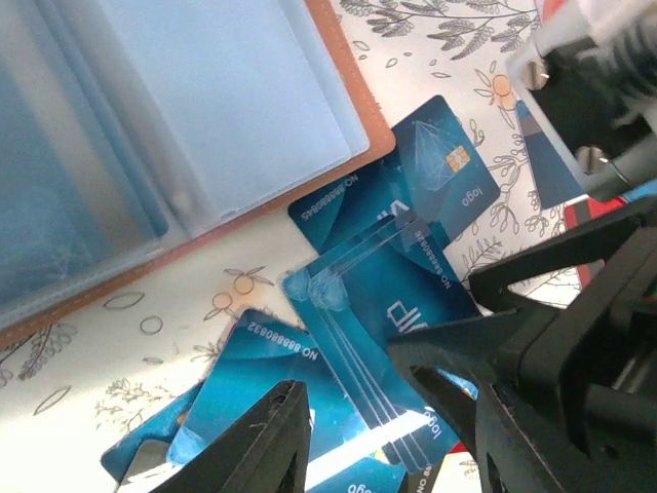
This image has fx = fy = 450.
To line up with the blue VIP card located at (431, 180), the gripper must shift right.
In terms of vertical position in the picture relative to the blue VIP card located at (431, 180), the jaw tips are further down.
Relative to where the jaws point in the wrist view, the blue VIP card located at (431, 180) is 0.7 inches up.
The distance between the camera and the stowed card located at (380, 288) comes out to 7.0 inches.
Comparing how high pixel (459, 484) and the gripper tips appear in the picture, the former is lower.
